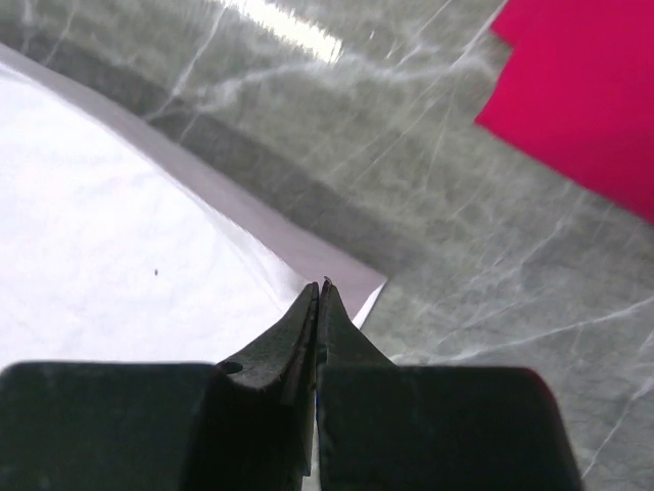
| the surface at (380,307) depth | 0.26 m. |
| the surface at (40,72) ↔ the surface at (103,292) distance | 0.16 m. |
| more remote of the surface at (62,455) and the surface at (315,180) | The surface at (315,180). |
